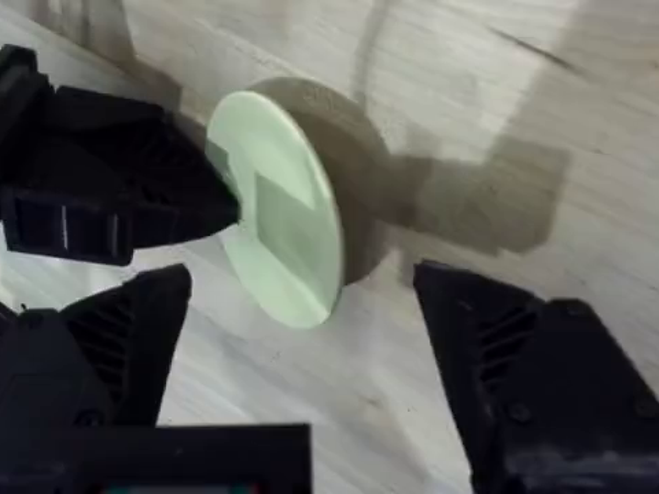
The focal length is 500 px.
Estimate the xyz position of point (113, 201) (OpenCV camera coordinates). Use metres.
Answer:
(-0.090, -0.019, 0.204)

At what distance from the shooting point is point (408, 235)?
0.791 ft

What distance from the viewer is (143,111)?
25.5 centimetres

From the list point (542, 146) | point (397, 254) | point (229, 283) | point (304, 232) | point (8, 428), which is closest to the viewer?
point (8, 428)

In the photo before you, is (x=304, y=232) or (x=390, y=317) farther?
(x=390, y=317)

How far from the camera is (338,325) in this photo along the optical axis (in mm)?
288

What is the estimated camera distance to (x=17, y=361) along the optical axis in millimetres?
126

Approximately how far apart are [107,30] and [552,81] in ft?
0.713

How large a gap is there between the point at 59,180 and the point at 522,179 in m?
0.189

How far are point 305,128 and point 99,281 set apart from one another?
227mm

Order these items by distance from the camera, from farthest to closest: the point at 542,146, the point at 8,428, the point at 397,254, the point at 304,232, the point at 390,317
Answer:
the point at 390,317 > the point at 397,254 > the point at 304,232 > the point at 542,146 > the point at 8,428

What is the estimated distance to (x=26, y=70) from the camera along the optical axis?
23.1 cm

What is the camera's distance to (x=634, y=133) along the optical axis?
18.4 centimetres

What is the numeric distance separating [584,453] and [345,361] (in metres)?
0.198

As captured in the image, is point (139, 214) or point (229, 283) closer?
point (139, 214)

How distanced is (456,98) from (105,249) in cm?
16.1

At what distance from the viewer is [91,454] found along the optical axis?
9.9 centimetres

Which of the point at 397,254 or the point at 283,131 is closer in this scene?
the point at 283,131

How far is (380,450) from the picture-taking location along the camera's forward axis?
1.064 feet

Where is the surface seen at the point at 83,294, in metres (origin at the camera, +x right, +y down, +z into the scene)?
(-0.197, 0.038, 0.391)

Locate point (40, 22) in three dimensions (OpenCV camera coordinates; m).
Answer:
(-0.165, -0.128, 0.274)

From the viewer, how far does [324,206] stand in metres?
0.203

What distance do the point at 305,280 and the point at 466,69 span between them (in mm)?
113
